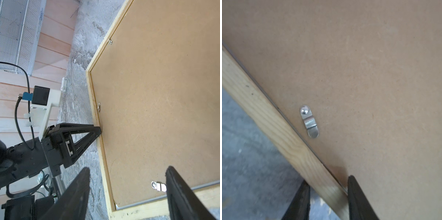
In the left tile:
whats the distance gripper tips -> the clip seen at x=159, y=186
I need it in centimeters. 10.9 cm
